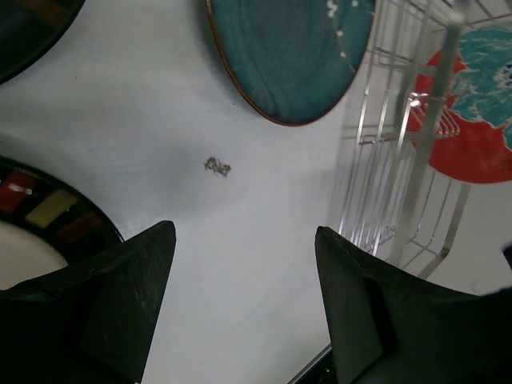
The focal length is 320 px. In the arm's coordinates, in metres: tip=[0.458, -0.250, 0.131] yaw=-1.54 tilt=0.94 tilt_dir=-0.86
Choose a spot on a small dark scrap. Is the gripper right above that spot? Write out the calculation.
Small dark scrap: at (214, 164)
Going straight down, the gripper lands at: (136, 182)
Error right in the image ≈ 0.069 m
Error up in the image ≈ 0.002 m
Image right, in the arm's axes = (cos(yaw), sin(yaw)) = (cos(-1.54), sin(-1.54)) = (0.031, -1.000)
Image up, in the arm's axes = (-sin(yaw), cos(yaw)) = (1.000, 0.031)
Move = error right × image right + error up × image up = 0.069 × (0.031, -1.000) + 0.002 × (1.000, 0.031) = (0.004, -0.069) m
New position = tip + move = (0.458, -0.250) + (0.004, -0.069) = (0.462, -0.319) m
Length of the move = √(0.004² + (-0.069)²) = 0.069 m
Lined up (within 0.02 m)? 0.069 ≥ 0.02, so no
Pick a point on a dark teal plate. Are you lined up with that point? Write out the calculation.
Dark teal plate: at (292, 54)
Going straight down, the gripper lands at: (136, 182)
Error right in the image ≈ 0.151 m
Error up in the image ≈ 0.091 m
Image right, in the arm's axes = (cos(yaw), sin(yaw)) = (cos(-1.54), sin(-1.54)) = (0.031, -1.000)
Image up, in the arm's axes = (-sin(yaw), cos(yaw)) = (1.000, 0.031)
Move = error right × image right + error up × image up = 0.151 × (0.031, -1.000) + 0.091 × (1.000, 0.031) = (0.096, -0.148) m
New position = tip + move = (0.458, -0.250) + (0.096, -0.148) = (0.554, -0.398) m
Length of the move = √(0.096² + (-0.148)²) = 0.176 m
Lined up (within 0.02 m)? 0.176 ≥ 0.02, so no
